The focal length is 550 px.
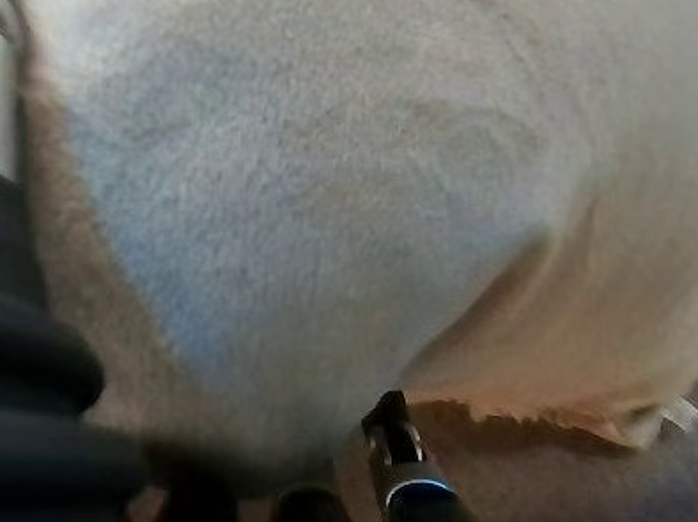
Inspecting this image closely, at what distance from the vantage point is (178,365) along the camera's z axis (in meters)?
0.083

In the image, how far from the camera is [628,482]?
0.961 feet

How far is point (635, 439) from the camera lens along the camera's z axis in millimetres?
287

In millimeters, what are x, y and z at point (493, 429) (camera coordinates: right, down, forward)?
(71, 87, 309)

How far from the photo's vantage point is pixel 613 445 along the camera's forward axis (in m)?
0.296

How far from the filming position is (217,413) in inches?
3.44

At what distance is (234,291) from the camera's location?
82 mm

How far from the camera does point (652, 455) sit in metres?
0.293

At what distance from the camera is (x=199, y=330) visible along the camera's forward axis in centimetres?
8.2

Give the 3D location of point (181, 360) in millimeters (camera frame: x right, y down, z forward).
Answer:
(-26, 16, 83)

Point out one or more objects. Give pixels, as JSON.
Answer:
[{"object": "cushion", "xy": [383, 133]}]
